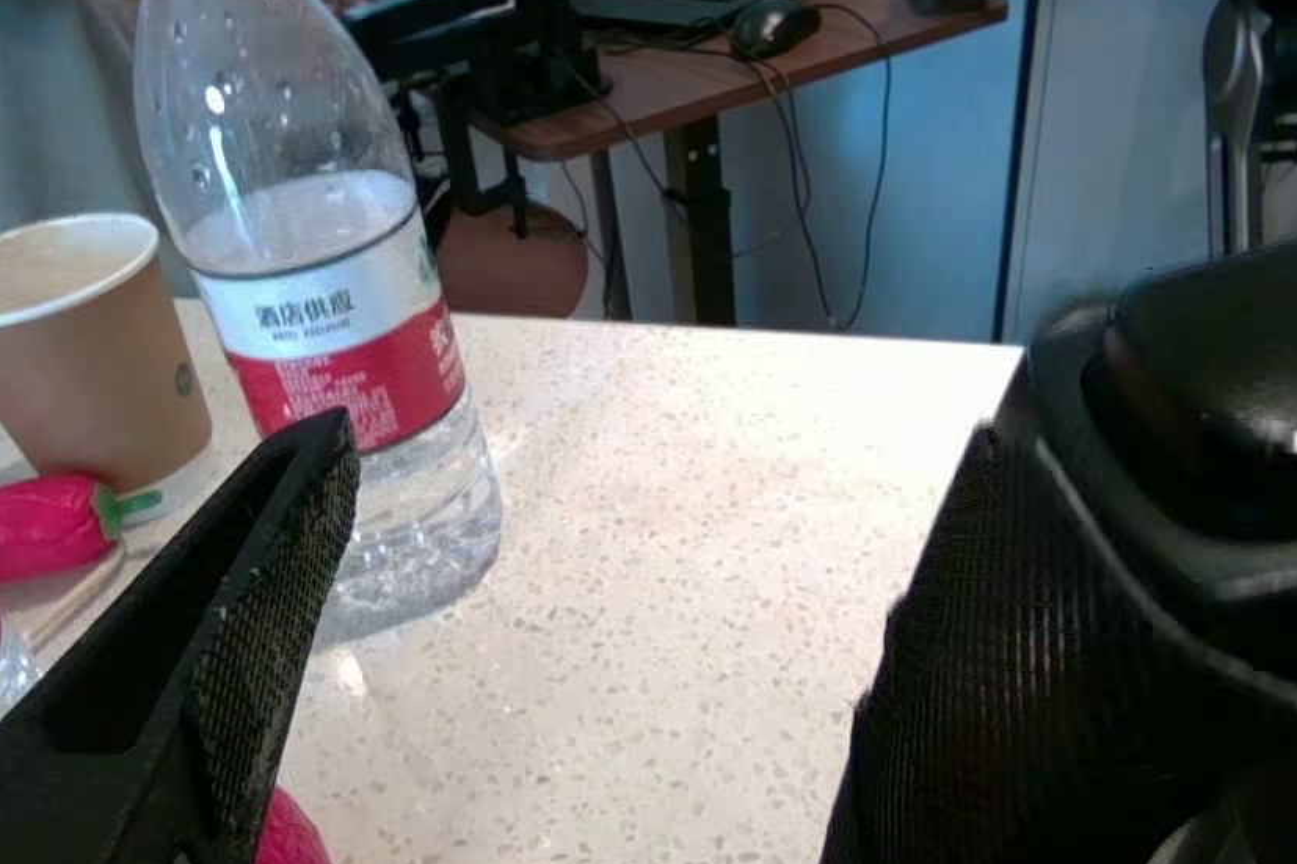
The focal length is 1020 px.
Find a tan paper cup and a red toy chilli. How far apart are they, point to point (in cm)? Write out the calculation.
Tan paper cup: pixel (61, 341), depth ≈ 32.1 cm
Red toy chilli: pixel (16, 524), depth ≈ 33.3 cm
Gap in the image plane ≈ 6.3 cm
Depth gap = 33.3 − 32.1 = 1.2 cm
Distance = √(gap in the image plane² + depth gap²) = √(6.3² + 1.2²) = 6.4 cm
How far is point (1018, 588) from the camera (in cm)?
7.0
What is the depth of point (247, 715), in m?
0.091
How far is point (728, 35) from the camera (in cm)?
96.8
